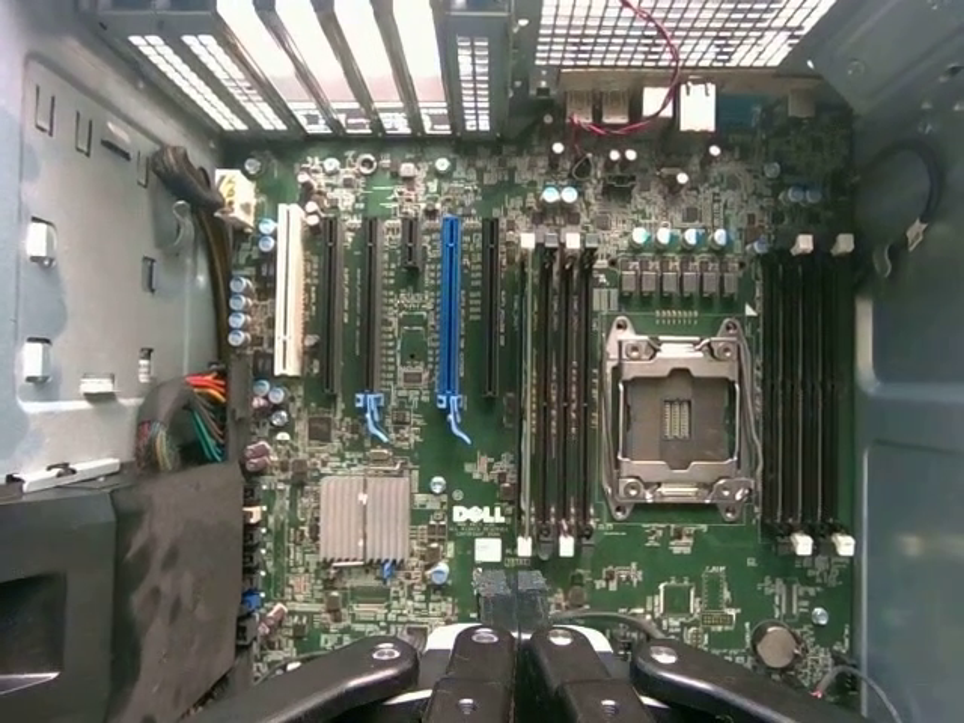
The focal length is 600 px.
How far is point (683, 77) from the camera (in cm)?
28.2
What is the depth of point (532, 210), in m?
0.314
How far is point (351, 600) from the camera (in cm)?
30.9
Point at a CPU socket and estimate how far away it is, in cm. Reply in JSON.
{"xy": [677, 422], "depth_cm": 30.7}
